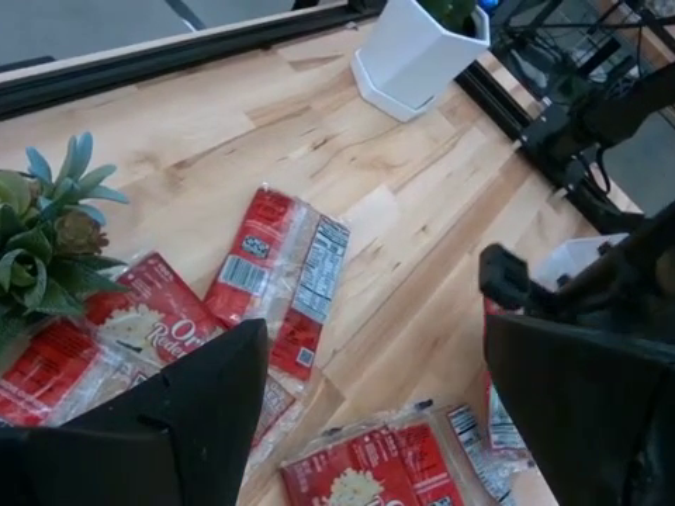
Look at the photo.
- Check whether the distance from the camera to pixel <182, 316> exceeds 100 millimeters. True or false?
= true
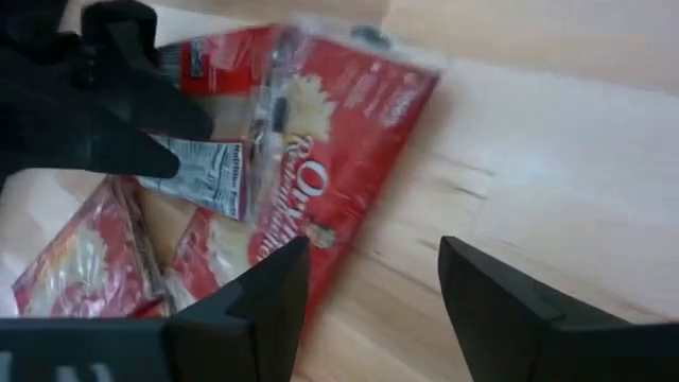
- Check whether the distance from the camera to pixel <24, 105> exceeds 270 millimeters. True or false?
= false
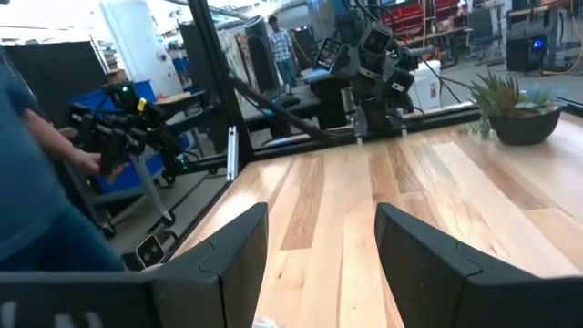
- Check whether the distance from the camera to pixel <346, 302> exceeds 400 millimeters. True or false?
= false
